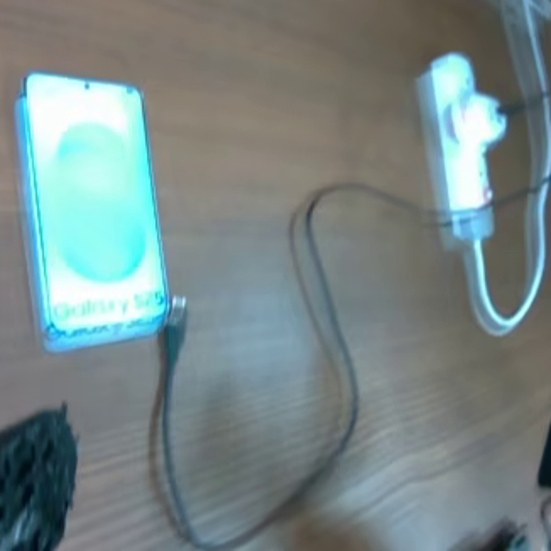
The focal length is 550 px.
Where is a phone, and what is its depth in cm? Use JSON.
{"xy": [92, 230], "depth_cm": 31.2}
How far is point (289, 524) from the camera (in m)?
0.391
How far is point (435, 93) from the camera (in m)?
0.614
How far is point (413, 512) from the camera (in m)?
0.489
